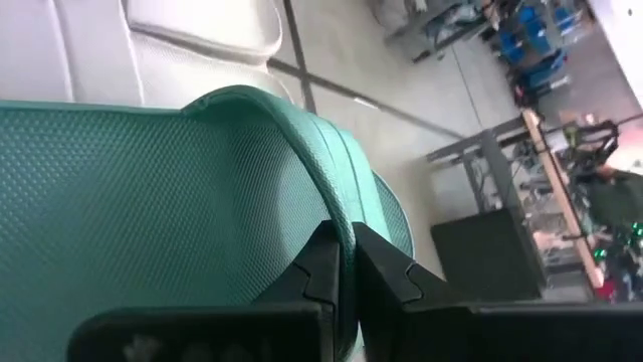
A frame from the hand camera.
[request] Give me the range from the camera to the surface at 510,270. Answer in a sentence.
[reply] The surface at 510,270 lies at roughly 197 cm from the camera.
[request] Can you estimate how far the surface at 510,270 is from the surface at 406,169? Reply in plain English.
[reply] Straight-line distance, the surface at 406,169 to the surface at 510,270: 93 cm.
[request] Estimate the camera's range to the surface at 507,294. Answer in a sentence.
[reply] From where the picture was taken, the surface at 507,294 is about 198 cm away.
